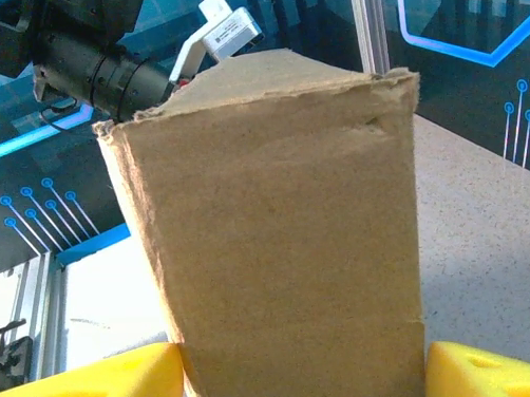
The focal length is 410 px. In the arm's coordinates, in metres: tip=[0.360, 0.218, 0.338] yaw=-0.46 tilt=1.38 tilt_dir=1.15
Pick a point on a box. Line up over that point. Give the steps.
Box: at (265, 184)
Going straight down, the gripper lands at: (302, 363)
Offset right in the picture ≈ 0.003 m
Offset up in the picture ≈ 0.010 m
Picture right, in the arm's axes = (cos(yaw), sin(yaw)) = (cos(-0.46), sin(-0.46)) = (0.896, -0.444)
Picture up, in the arm's axes = (-sin(yaw), cos(yaw)) = (0.444, 0.896)
Move = offset right × picture right + offset up × picture up = 0.003 × (0.896, -0.444) + 0.010 × (0.444, 0.896) = (0.007, 0.008) m
Target = tip + move = (0.360, 0.218) + (0.007, 0.008) = (0.367, 0.226) m
Length of the move = √(0.007² + 0.008²) = 0.011 m
Lined up before the move (within 0.02 m)? 0.011 < 0.02, so yes
